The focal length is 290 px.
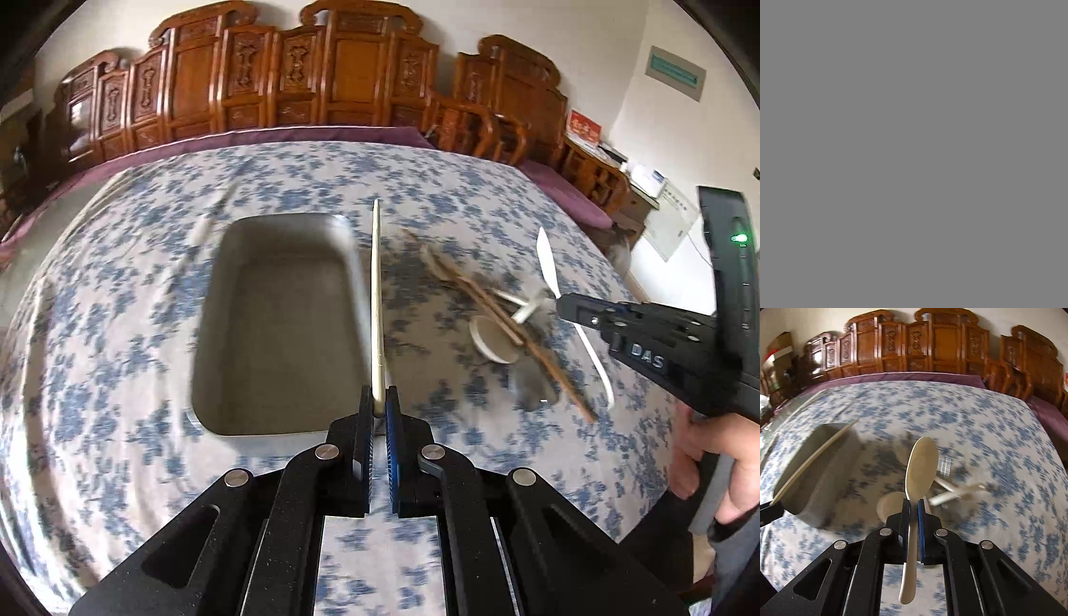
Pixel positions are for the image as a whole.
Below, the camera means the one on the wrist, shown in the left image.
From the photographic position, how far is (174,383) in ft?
0.64

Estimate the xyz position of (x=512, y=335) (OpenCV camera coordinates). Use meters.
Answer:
(0.131, 0.013, 0.266)

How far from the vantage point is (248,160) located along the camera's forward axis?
46.2 centimetres

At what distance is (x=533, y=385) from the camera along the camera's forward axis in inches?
9.82

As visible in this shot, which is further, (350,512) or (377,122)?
(377,122)

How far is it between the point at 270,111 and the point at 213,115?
260 millimetres

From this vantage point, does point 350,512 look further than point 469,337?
No

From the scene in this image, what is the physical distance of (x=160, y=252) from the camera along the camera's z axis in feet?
0.92

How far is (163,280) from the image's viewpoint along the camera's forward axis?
0.26 metres

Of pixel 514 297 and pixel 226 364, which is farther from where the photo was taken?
pixel 514 297

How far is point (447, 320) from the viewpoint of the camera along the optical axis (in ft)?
0.93

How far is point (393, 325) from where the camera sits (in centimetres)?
26.9

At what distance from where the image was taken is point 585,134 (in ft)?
3.71

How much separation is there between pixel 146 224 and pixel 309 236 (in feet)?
0.92

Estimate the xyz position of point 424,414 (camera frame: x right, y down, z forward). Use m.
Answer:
(0.035, 0.072, 0.218)

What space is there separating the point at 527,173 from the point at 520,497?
1.21 metres

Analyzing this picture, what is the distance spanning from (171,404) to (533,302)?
0.36 metres
